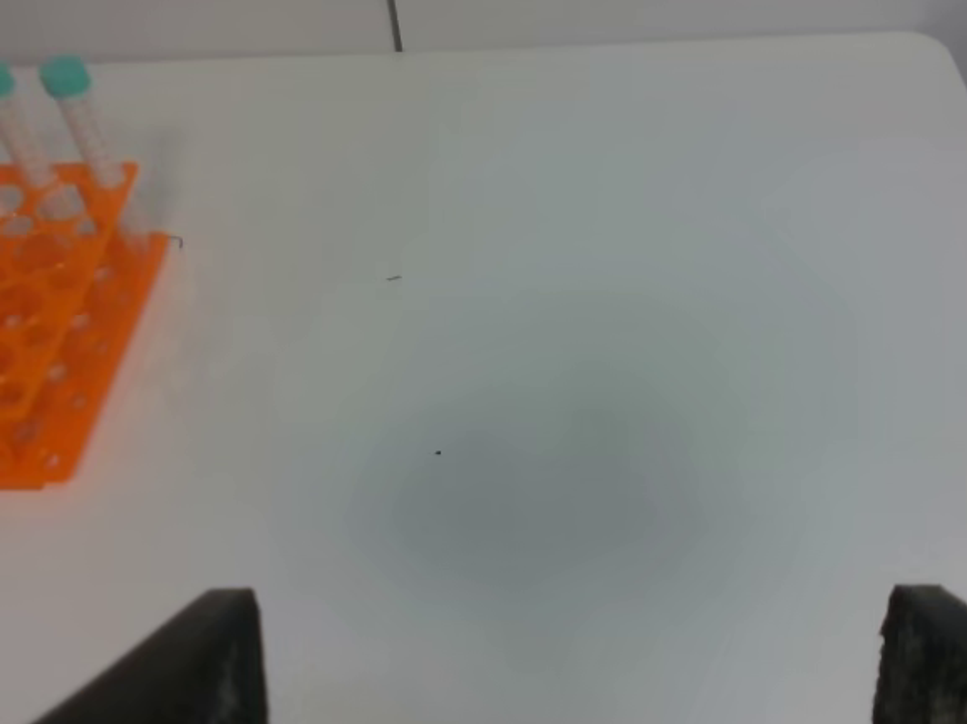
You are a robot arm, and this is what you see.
How far in the gripper's pointing direction does the test tube rack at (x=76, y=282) lie beyond the fingertips (m)? -> 0.367 m
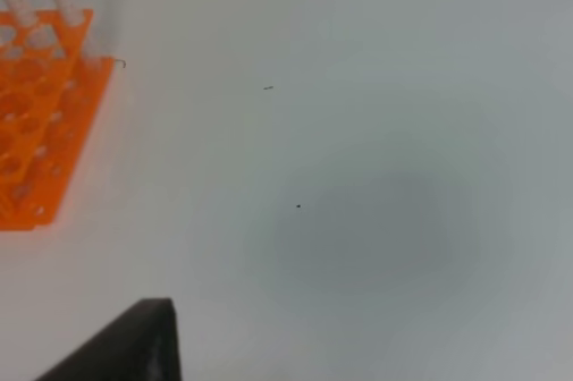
How far in the gripper's pointing direction does the test tube rack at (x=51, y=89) lie beyond the fingertips (m)? -> 0.370 m
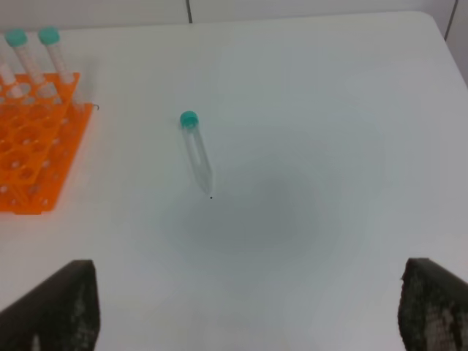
How far in the gripper's pointing direction does the test tube rack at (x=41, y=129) lie beyond the fingertips (m)? -> 0.361 m
